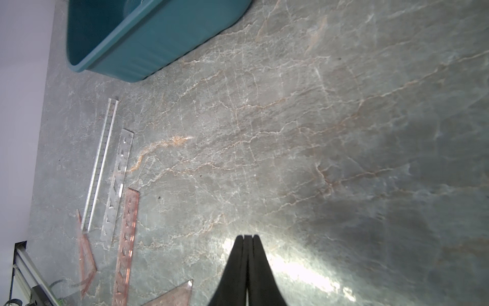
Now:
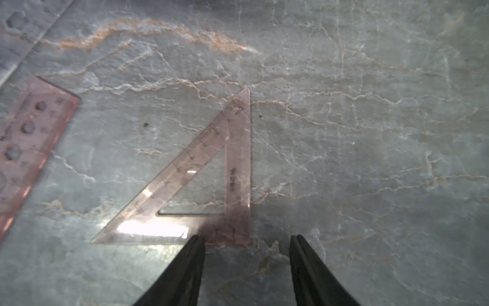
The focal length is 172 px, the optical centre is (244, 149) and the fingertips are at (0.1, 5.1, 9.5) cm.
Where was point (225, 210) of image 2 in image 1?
[195, 237]
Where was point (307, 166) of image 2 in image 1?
[230, 200]
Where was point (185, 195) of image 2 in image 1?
[179, 231]
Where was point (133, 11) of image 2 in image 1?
[146, 142]
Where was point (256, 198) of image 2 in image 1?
[208, 227]
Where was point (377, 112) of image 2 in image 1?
[267, 144]
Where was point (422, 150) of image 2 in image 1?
[311, 163]
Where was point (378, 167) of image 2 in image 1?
[276, 189]
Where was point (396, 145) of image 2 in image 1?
[287, 166]
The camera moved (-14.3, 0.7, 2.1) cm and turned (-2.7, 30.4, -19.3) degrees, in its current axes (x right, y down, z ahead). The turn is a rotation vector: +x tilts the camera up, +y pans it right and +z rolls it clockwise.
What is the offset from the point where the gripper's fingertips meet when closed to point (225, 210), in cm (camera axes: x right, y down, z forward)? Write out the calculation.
Same point in image 1: (195, 237)
Lens distortion: small
Corrected for the turn = (195, 237) rotated by (2.7, -30.4, 19.3) degrees = (25, 215)
Parallax in x = 25 - 225 = -200 px
Pixels from centre = 25 - 244 = -219 px
Depth = (focal length * move right - pixels from centre * move ahead) / parallax = (172 * (-14.3) - (-219) * 2.1) / (-200) = (-2459.6 - (-459.9)) / (-200) = -1999.7 / (-200) = 10.0 cm
Right of the camera: about -1.1 cm
Down from the camera: about 3.3 cm
From the fingertips = (right, down, depth) - fingertips = (-1.1, 3.3, 10.0) - (0.1, 5.1, 9.5) = (-1.2, -1.8, 0.5) cm
Between the fingers? maybe
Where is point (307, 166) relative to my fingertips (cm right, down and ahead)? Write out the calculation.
Same point in image 1: (230, 200)
Lens distortion: small
Corrected for the turn = (230, 200) rotated by (2.7, -30.4, 19.3) degrees = (106, 176)
Parallax in x = 106 - 307 = -201 px
Pixels from centre = 106 - 244 = -138 px
Depth = (focal length * move right - pixels from centre * move ahead) / parallax = (172 * (-14.3) - (-138) * 2.1) / (-201) = (-2459.6 - (-289.8)) / (-201) = -2169.8 / (-201) = 10.8 cm
Right of the camera = (x - centre x) * depth / focal length = (307 - 244) * 10.8 / 172 = 4.0 cm
Down from the camera = (y - centre y) * depth / focal length = (166 - 149) * 10.8 / 172 = 1.1 cm
From the fingertips = (right, down, depth) - fingertips = (4.0, 1.1, 10.8) - (0.1, 5.1, 9.5) = (3.9, -4.0, 1.3) cm
Between the fingers? no
